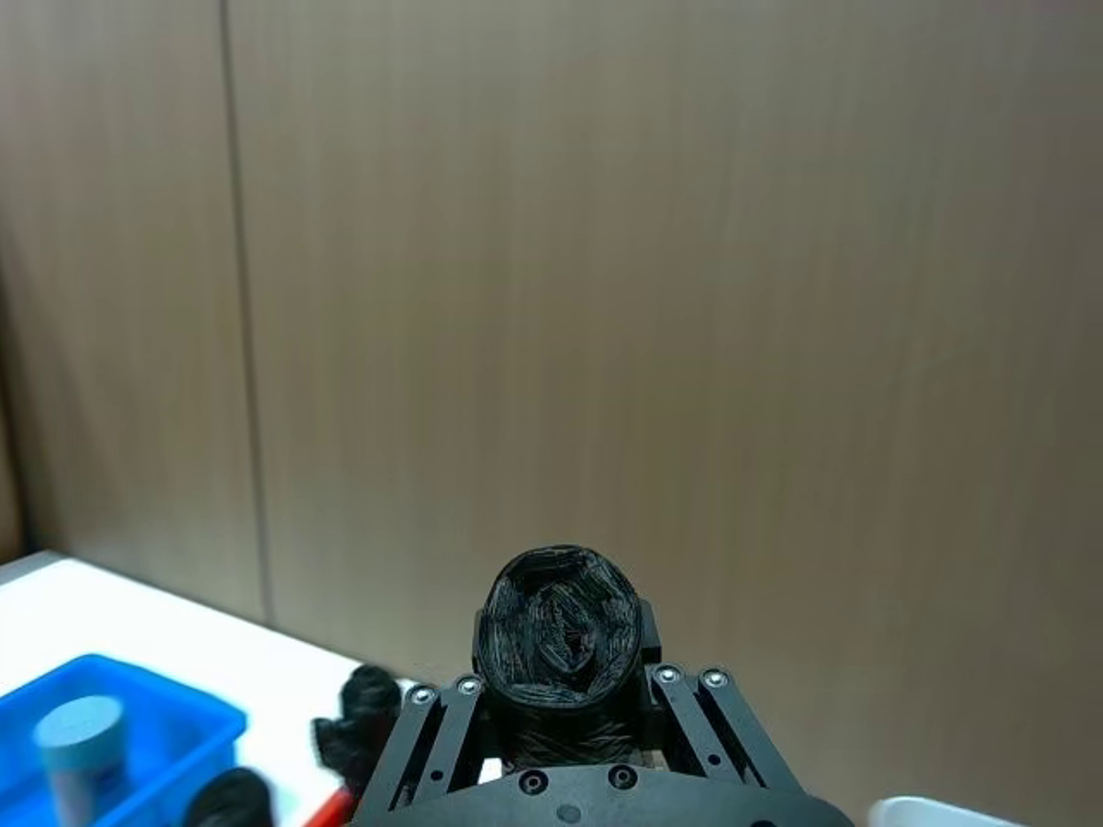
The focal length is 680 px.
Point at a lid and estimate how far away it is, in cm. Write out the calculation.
Location: (81, 736)
Edge pixels: (78, 700), (78, 769)
Size in the image = 769 - 700 = 69 px
Physical size: about 4.6 cm
Distance = focal length * physical size / size in the image = 680 * 4.6 / 69 = 45.3 cm
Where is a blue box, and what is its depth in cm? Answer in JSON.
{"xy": [181, 731], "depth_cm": 51.2}
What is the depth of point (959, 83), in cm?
37.6
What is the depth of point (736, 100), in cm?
42.6
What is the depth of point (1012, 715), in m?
0.435
